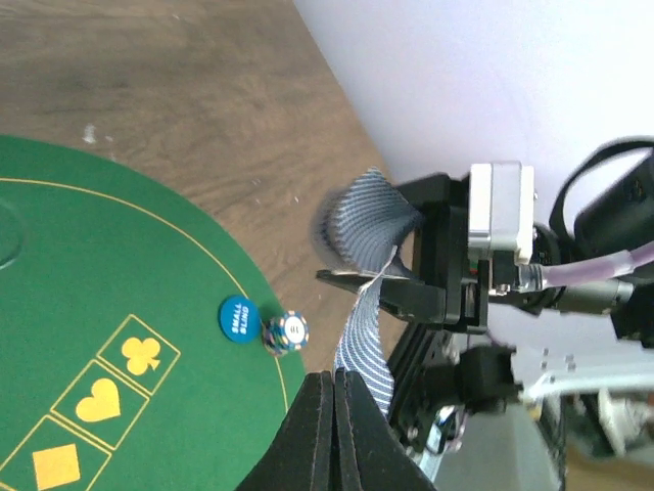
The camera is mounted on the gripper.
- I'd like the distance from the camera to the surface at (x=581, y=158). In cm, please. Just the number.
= 65.2
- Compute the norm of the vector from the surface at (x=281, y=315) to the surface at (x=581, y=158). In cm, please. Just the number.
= 56.2
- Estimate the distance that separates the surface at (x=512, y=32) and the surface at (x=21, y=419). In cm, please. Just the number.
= 76.4
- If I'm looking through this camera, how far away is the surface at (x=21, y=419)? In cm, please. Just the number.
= 26.2
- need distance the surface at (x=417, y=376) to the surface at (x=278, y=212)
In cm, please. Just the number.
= 32.0
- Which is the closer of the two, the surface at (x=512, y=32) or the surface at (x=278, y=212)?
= surface at (x=278, y=212)
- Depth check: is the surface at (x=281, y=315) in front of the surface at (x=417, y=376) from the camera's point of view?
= Yes
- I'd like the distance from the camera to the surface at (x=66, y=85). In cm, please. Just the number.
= 36.2
